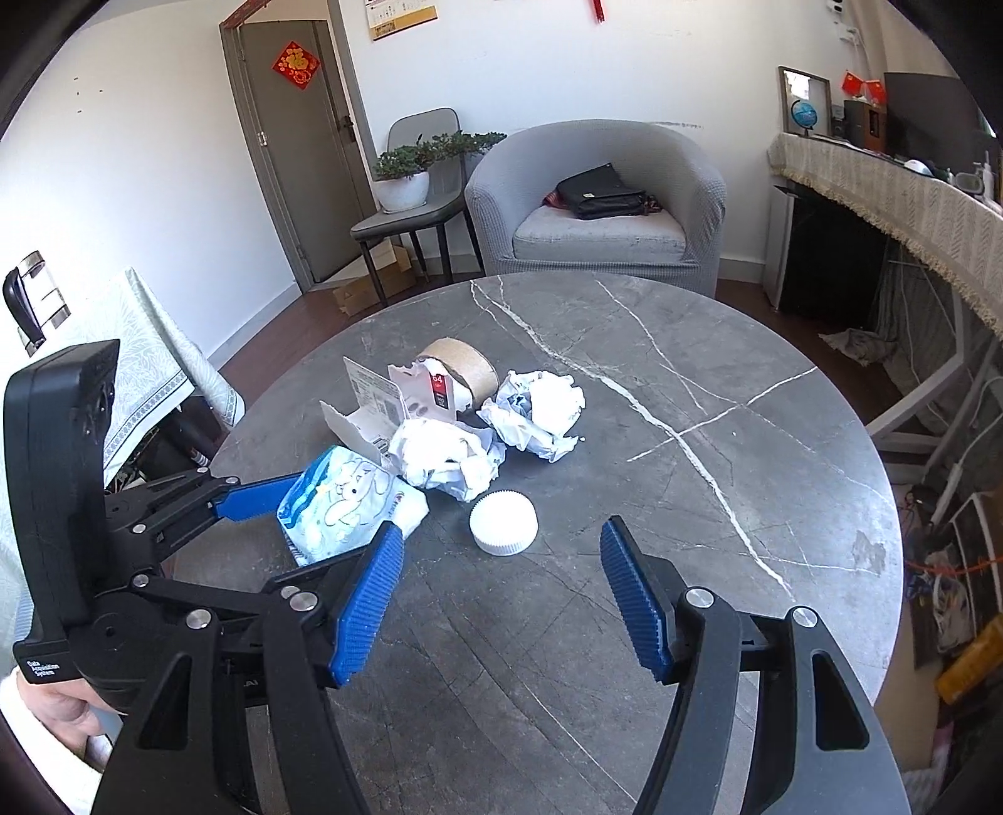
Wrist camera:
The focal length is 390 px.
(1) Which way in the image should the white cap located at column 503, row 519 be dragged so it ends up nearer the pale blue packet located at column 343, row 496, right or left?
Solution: left
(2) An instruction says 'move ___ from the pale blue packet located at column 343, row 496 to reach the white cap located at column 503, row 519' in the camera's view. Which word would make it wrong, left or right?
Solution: left
